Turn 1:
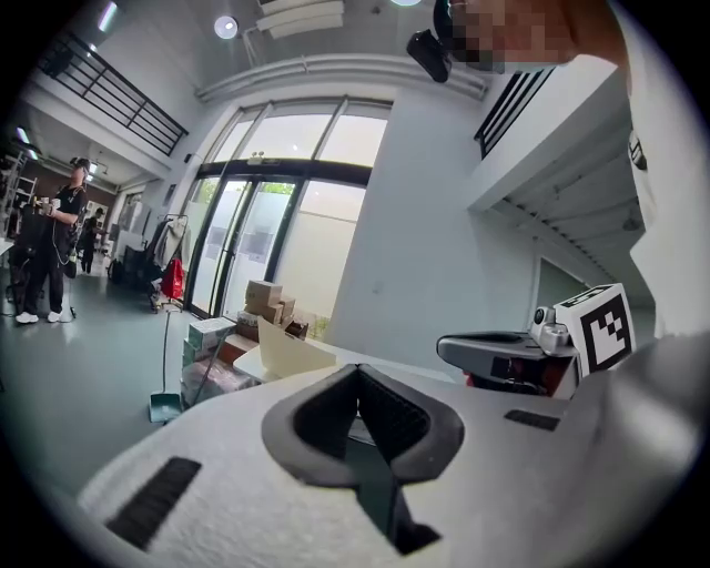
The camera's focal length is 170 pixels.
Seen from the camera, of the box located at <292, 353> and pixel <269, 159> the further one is pixel <269, 159>.
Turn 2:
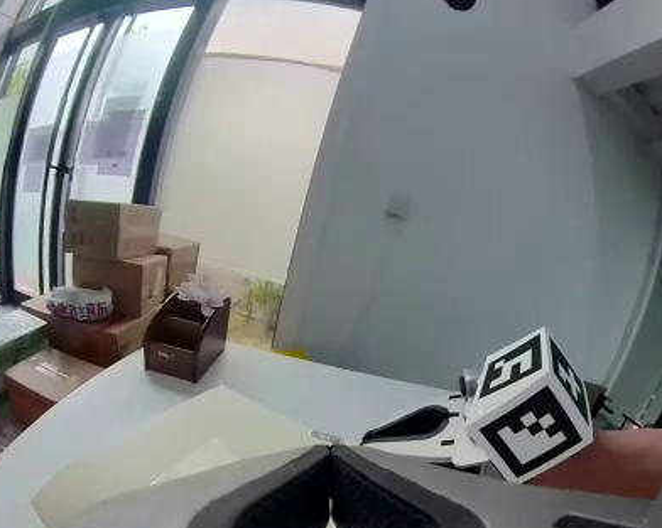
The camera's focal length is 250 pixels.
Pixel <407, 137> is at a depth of 1.04 metres.
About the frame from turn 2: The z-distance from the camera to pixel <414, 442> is 0.17 metres.
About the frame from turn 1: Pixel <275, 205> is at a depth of 2.12 metres.
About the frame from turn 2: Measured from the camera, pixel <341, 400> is 0.43 metres away.
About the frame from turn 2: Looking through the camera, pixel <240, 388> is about 0.38 metres away.
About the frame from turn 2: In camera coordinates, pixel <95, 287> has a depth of 0.64 metres.
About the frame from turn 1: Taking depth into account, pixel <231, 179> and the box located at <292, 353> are 3.27 metres apart.
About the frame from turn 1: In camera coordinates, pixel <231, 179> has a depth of 2.22 metres.
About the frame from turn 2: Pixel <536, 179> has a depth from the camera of 1.05 metres.
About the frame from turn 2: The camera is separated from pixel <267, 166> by 1.32 metres.
